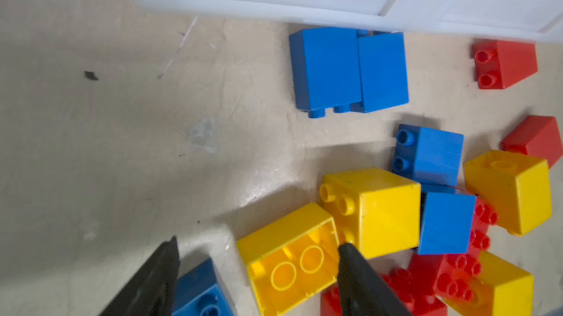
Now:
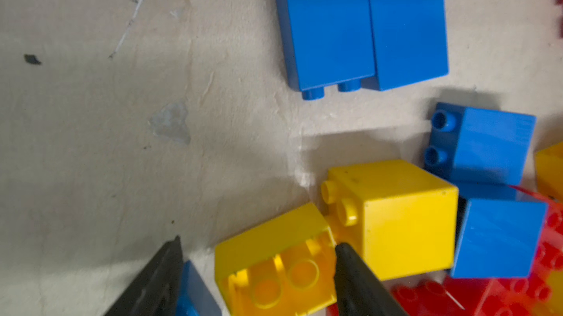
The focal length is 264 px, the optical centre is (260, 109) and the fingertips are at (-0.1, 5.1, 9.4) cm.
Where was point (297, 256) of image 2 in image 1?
[305, 244]
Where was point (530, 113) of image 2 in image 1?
[459, 132]
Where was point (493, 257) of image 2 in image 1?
[444, 238]
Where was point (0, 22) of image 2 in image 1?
[66, 42]
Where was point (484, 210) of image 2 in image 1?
[437, 201]
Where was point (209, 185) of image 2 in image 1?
[231, 188]
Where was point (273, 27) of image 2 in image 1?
[286, 61]
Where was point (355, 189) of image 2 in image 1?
[350, 187]
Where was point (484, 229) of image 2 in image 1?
[437, 216]
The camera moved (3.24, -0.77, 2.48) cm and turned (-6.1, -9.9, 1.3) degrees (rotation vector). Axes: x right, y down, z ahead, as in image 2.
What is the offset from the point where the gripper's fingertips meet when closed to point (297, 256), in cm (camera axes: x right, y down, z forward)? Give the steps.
In image 1: (305, 244)
Lens distortion: small
With the camera's turn undone = (305, 244) rotated by (6.1, 9.9, -1.3) degrees = (353, 214)
Disparity in x = 353 - 297 = 56 px
Pixels from centre = 353 - 260 = 93 px
Depth = (focal length * move right - pixels from centre * move ahead) / disparity = (264 * 3.24 - 93 * 2.48) / 56 = (855.36 - 230.64) / 56 = 624.72 / 56 = 11.2 cm
Right of the camera ~ 1.5 cm
Down from the camera ~ 5.9 cm
From the fingertips = (right, down, depth) - fingertips = (1.5, 5.9, 11.2) - (-0.1, 5.1, 9.4) = (1.6, 0.8, 1.8) cm
Between the fingers? maybe
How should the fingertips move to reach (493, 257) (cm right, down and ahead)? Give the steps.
In image 1: (444, 238)
Lens distortion: small
With the camera's turn undone = (444, 238) rotated by (6.1, 9.9, -1.3) degrees = (513, 216)
Disparity in y = 216 - 257 = -41 px
Pixels from centre = 216 - 109 = 107 px
Depth = (focal length * move down - pixels from centre * move ahead) / disparity = (264 * (-0.77) - 107 * 2.48) / (-41) = (-203.28 - 265.36) / (-41) = -468.64 / (-41) = 11.4 cm
Right of the camera ~ 10.1 cm
Down from the camera ~ 6.0 cm
From the fingertips = (right, down, depth) - fingertips = (10.1, 6.0, 11.4) - (-0.1, 5.1, 9.4) = (10.2, 0.9, 2.0) cm
Between the fingers? no
